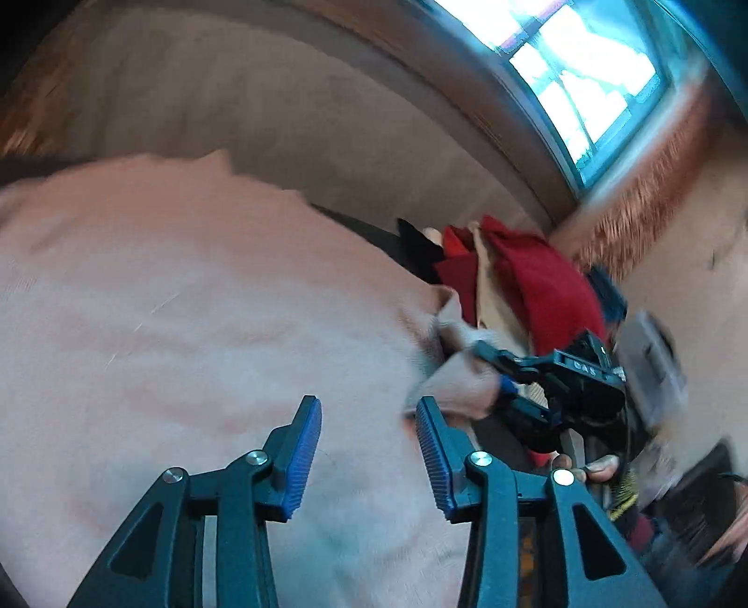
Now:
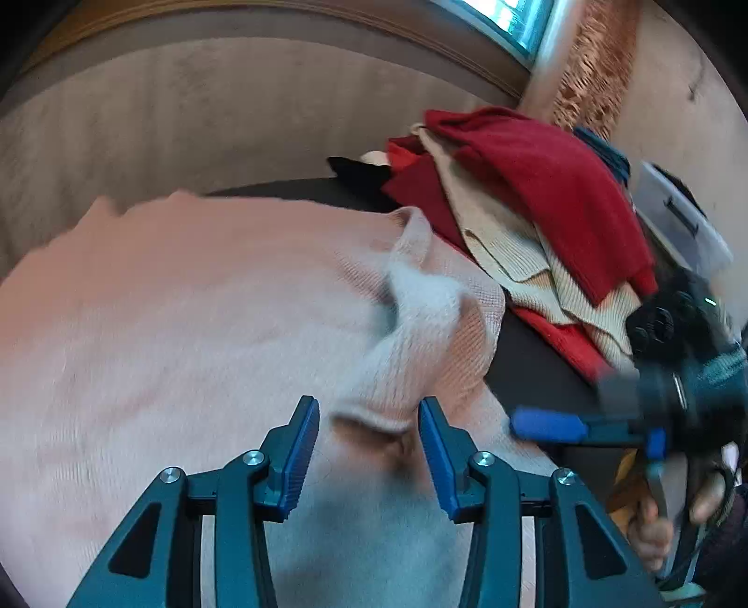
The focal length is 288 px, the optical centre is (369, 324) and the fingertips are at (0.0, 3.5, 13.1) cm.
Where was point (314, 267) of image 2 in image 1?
[385, 305]
